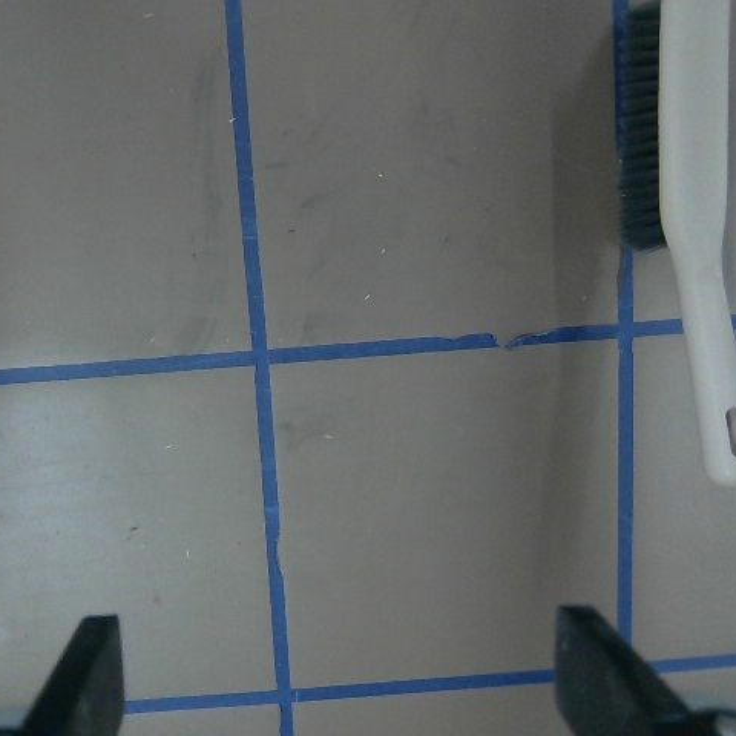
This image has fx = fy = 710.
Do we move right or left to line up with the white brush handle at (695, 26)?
Right.
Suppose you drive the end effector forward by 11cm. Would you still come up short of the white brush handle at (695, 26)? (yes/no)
Yes.
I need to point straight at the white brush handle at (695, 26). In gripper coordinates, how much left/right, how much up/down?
Right 21.6cm and up 22.3cm.
